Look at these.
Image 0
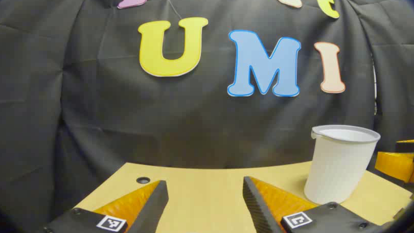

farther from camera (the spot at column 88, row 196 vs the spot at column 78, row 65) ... spot at column 78, row 65
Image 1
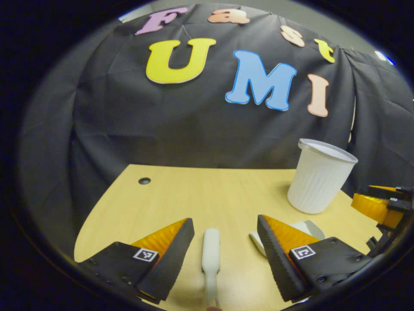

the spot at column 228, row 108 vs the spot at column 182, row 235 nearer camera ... spot at column 182, row 235
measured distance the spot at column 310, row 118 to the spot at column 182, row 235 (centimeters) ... 70.7
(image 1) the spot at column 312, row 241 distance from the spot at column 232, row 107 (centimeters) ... 51.5
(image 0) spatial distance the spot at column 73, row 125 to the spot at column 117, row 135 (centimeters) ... 31.5
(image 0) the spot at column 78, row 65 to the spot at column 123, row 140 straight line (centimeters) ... 55.6
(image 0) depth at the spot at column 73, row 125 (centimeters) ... 69.5
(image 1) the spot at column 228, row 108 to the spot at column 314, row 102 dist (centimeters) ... 41.8
